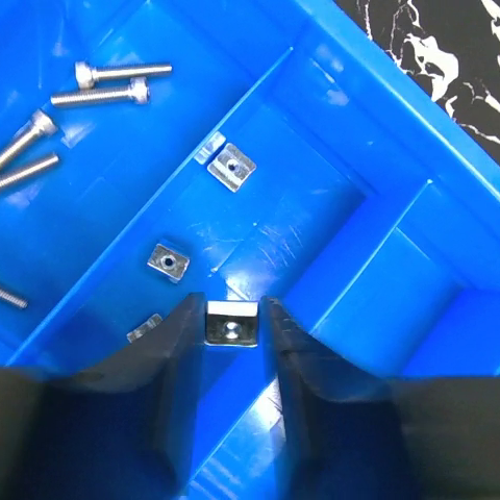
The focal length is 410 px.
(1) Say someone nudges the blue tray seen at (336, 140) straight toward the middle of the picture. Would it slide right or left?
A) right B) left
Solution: B) left
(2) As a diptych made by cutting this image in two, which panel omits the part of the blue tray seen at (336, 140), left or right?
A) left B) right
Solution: A) left
